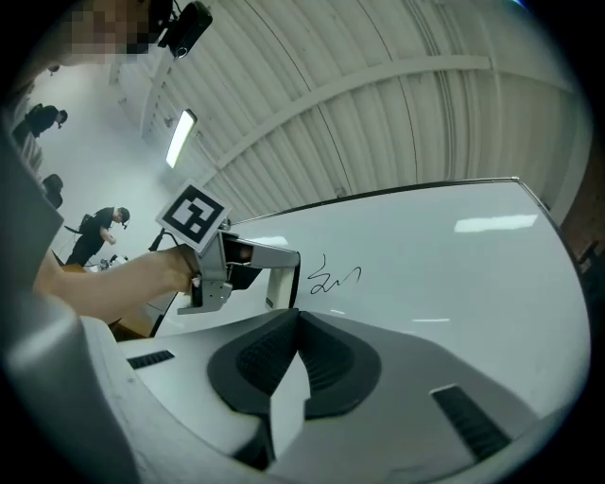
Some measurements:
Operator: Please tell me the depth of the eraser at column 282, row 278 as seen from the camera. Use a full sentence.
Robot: From where the picture was taken, the eraser at column 282, row 278 is about 8.6 inches away.
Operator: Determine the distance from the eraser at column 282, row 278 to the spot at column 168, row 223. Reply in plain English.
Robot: Straight-line distance, the eraser at column 282, row 278 to the spot at column 168, row 223: 6.6 inches.
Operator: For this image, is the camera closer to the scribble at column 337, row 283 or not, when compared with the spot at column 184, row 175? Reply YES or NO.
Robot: YES
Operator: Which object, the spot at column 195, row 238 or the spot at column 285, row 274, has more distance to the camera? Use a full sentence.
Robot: Of the pair the spot at column 195, row 238 and the spot at column 285, row 274, the one farther out is the spot at column 285, row 274.
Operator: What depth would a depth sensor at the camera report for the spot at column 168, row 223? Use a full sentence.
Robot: The spot at column 168, row 223 appears at a camera distance of 4.5 inches.
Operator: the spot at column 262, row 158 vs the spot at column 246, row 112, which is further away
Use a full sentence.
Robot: In terms of distance to the camera, between the spot at column 262, row 158 and the spot at column 246, row 112 the larger belongs to the spot at column 262, row 158.
